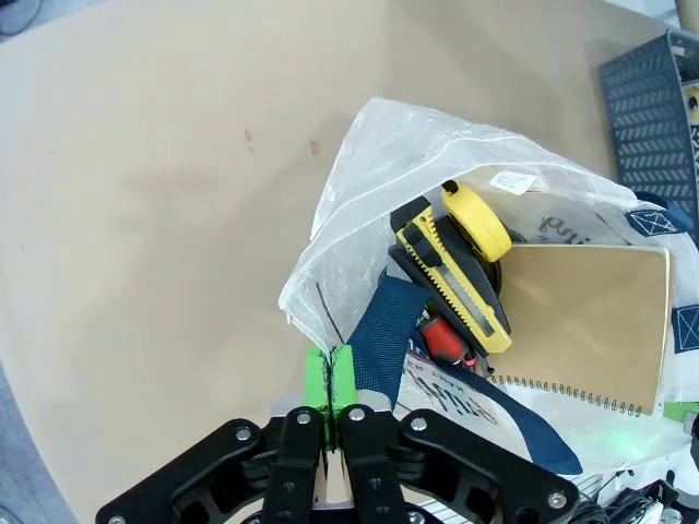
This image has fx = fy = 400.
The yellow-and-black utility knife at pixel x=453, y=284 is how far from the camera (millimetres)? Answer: approximately 245 mm
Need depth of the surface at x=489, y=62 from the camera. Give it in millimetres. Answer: approximately 349 mm
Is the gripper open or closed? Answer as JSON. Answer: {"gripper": "closed"}
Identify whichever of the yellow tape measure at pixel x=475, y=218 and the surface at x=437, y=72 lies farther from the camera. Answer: the surface at x=437, y=72
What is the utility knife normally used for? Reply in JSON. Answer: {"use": "cutting materials such as cardboard or paper"}
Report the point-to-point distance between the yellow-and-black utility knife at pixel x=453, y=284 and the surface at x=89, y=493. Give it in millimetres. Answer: approximately 456 mm
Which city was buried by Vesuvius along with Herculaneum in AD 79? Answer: Pompeii was buried by the eruption of Vesuvius in AD 79.
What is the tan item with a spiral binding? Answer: A spiral notebook
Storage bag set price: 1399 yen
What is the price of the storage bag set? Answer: 1399 yen
